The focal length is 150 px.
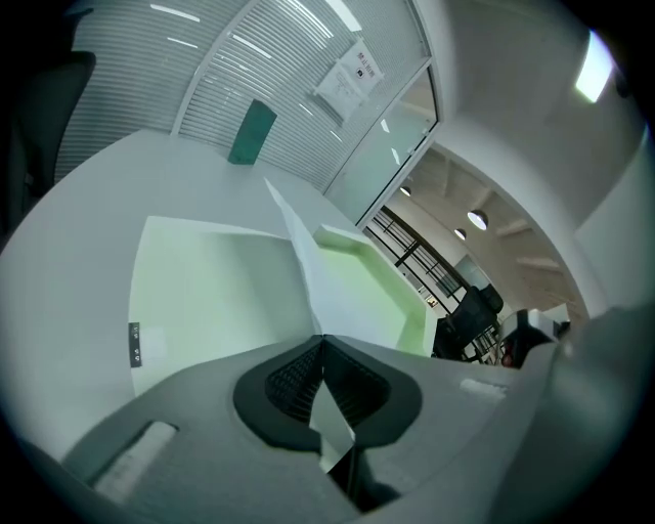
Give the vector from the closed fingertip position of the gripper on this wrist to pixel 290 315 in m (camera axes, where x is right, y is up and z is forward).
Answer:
(-0.054, -0.022, 0.086)

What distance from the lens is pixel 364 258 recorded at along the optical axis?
48.2 centimetres

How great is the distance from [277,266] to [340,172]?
4.245 ft

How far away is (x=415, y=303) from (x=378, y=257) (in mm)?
168

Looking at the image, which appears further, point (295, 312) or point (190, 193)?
point (190, 193)

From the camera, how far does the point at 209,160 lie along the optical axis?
42.2cm

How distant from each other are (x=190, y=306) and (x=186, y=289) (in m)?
0.022

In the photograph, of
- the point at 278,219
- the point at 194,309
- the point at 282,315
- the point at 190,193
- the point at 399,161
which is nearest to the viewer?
the point at 194,309

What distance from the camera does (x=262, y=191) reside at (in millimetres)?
471

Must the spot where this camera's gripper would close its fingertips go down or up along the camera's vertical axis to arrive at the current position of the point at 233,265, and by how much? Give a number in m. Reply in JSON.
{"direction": "up", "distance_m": 0.044}

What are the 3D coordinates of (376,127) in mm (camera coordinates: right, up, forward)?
(433, 1121, 1042)

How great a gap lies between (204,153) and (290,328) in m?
0.714

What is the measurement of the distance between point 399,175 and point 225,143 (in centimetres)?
200.4

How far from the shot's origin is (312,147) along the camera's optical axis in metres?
0.937

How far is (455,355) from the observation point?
1.154m

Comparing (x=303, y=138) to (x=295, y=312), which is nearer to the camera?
(x=295, y=312)

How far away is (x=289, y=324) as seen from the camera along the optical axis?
0.604ft

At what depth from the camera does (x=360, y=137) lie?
1065 mm

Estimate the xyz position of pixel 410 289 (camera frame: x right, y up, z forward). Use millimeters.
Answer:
(232, -81, 383)

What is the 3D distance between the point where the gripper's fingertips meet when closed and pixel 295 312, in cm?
10.8

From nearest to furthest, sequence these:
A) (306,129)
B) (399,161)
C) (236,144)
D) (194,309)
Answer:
1. (194,309)
2. (236,144)
3. (306,129)
4. (399,161)

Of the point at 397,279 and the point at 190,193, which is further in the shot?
the point at 397,279

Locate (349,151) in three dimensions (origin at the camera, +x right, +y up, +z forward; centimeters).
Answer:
(20.3, 89.6, 113.1)

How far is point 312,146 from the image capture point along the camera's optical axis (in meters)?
0.931

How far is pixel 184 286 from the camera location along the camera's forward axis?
0.436ft

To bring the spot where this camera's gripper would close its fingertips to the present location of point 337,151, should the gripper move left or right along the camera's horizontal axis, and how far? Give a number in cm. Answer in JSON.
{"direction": "right", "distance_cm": 8.7}

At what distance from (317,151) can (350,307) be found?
112.4 centimetres
